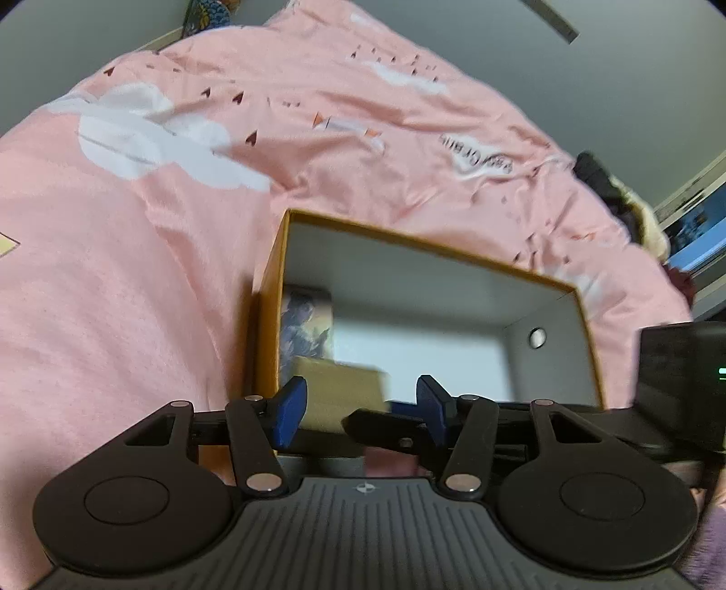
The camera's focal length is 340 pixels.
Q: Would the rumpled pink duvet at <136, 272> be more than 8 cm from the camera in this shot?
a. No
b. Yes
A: b
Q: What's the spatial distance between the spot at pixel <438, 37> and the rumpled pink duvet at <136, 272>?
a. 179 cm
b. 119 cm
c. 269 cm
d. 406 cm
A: a
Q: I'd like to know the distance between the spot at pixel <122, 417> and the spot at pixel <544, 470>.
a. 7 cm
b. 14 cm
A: b
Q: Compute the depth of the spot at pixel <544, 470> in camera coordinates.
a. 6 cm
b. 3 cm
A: a
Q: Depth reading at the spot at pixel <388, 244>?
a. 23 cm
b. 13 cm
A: a
